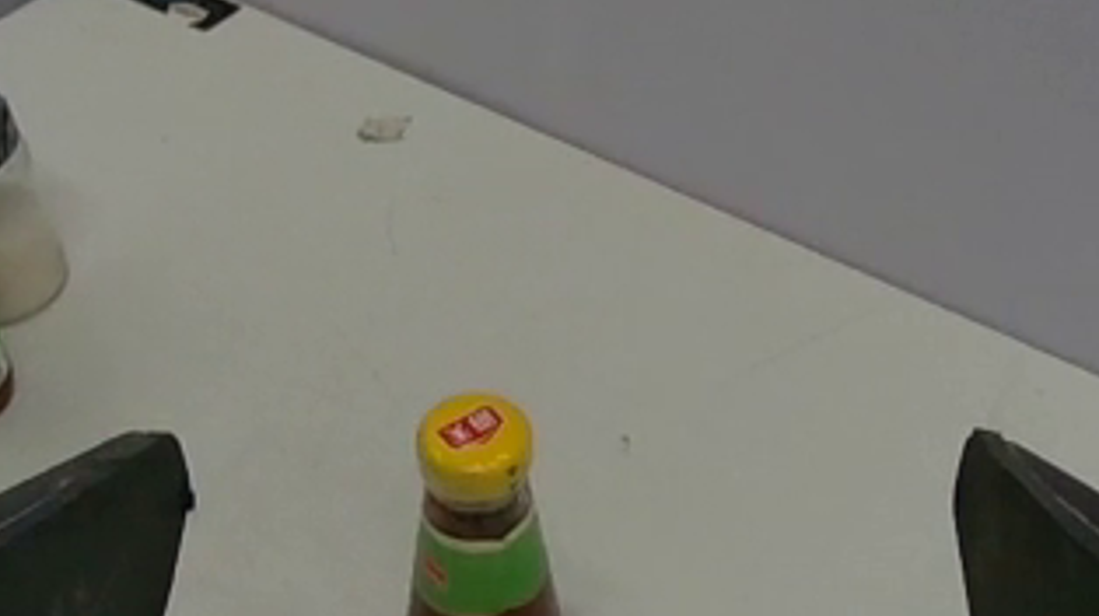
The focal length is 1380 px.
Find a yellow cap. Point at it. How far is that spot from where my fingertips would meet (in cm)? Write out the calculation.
Where the fingertips would meet: at (565, 472), depth ~ 14.9 cm
Yellow cap: at (470, 446), depth ~ 38.7 cm
Ahead = object depth - fingertip depth = 38.7 - 14.9 = 23.8 cm
Right of the fingertips ~ -3.7 cm
Down from the fingertips ~ 1.9 cm
Straight-line distance = sqrt(ahead**2 + right**2 + down**2) = sqrt(23.8**2 + (-3.7)**2 + 1.9**2) = 24.2 cm
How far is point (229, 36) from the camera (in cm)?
85.2
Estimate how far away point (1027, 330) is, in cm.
69.5
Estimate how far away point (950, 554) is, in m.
0.60
